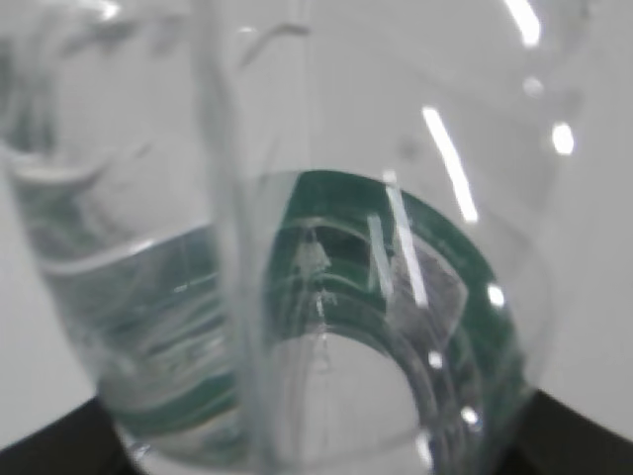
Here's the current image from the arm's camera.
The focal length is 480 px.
Operator: Q: distance between the point at (613, 398) and the point at (35, 417)? Use m. Format: JSON
Robot: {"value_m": 0.310}
Operator: Could you estimate how far the point at (581, 318) is from the camera? Use m. Format: JSON
Robot: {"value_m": 0.253}
Operator: depth of the point at (613, 398)
Use m. Format: JSON
Robot: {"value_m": 0.243}
